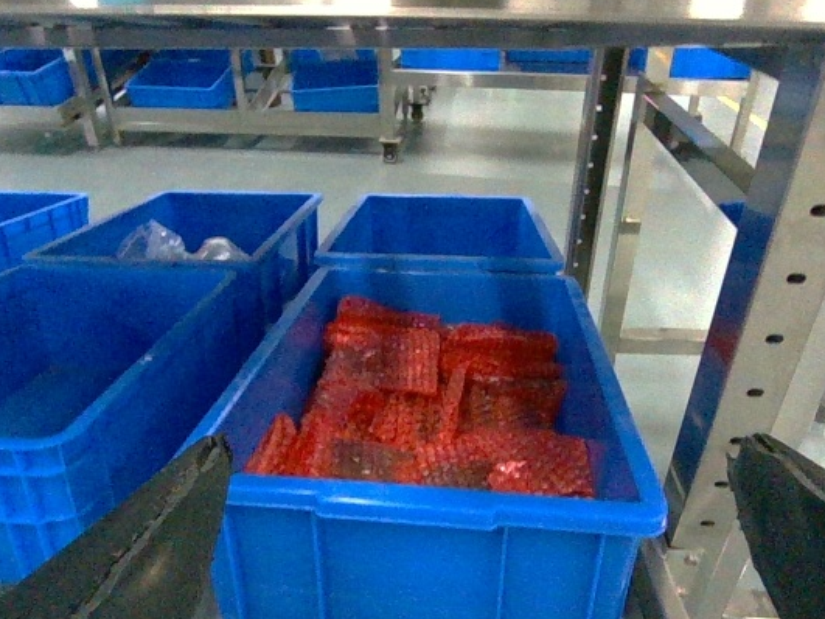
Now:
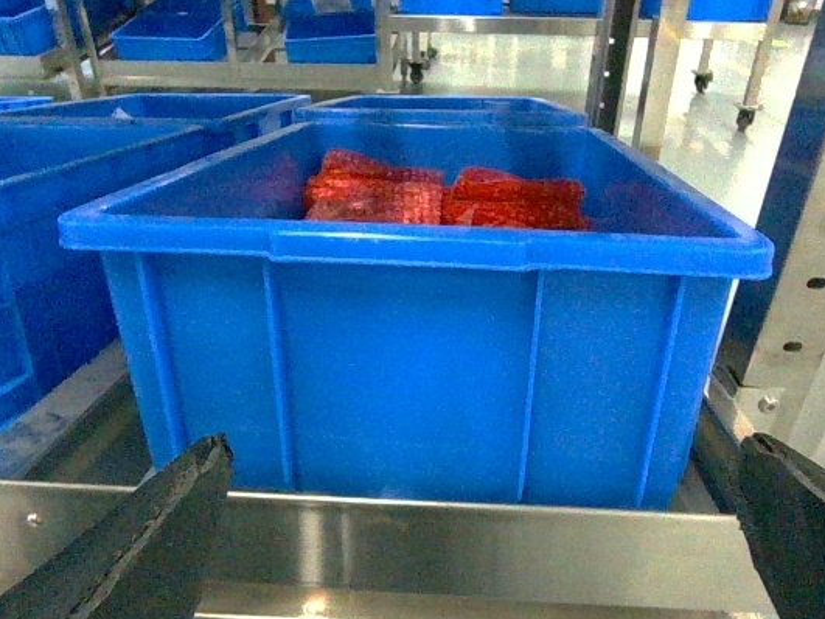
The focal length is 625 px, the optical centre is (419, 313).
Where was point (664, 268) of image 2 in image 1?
[590, 528]
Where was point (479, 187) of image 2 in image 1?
[470, 340]
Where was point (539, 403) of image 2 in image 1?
[507, 600]
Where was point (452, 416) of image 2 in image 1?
[444, 605]
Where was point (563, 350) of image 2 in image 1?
[522, 569]
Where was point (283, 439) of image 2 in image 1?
[321, 618]
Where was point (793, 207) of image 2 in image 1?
[700, 436]
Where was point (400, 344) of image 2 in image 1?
[407, 562]
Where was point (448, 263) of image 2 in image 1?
[441, 524]
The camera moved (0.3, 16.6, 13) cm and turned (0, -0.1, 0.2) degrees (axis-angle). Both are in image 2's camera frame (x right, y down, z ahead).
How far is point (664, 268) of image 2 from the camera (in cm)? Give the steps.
Same point in image 1: (590, 528)
Lens distortion: small
With the camera's turn undone = (590, 528) rotated by (0, 0.1, -0.2) degrees = (592, 528)
Shift in y = 528 - 268 = 260 px
Pixels from centre = 528 - 313 = 215 px
Depth = (focal length · move down - pixels from centre · move ahead) / shift = (625 · 16.6 - 215 · 13) / 260 = (10375 - 2795) / 260 = 7580 / 260 = 29.2 cm
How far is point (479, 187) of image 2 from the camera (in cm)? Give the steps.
Same point in image 1: (470, 340)
Lens distortion: small
With the camera's turn undone = (470, 340) rotated by (0, 0.1, -0.2) degrees = (471, 340)
Shift in y = 340 - 187 = 153 px
Pixels from centre = 340 - 313 = 27 px
Depth = (focal length · move down - pixels from centre · move ahead) / shift = (625 · 16.6 - 27 · 13) / 153 = (10375 - 351) / 153 = 10024 / 153 = 65.5 cm
